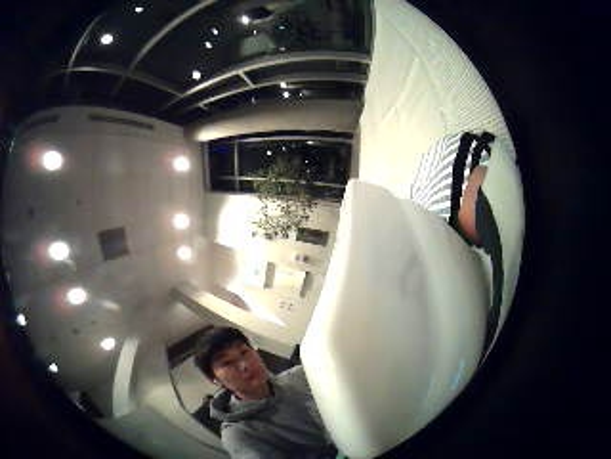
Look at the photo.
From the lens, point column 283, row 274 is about 3.730 m away.
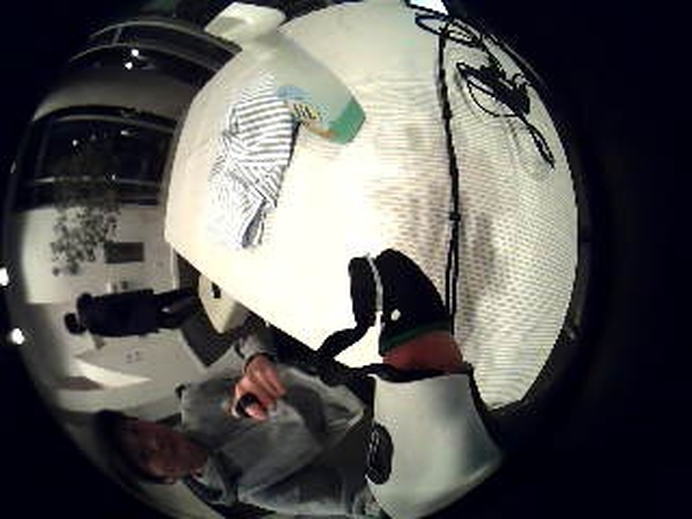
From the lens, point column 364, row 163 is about 0.184 m away.
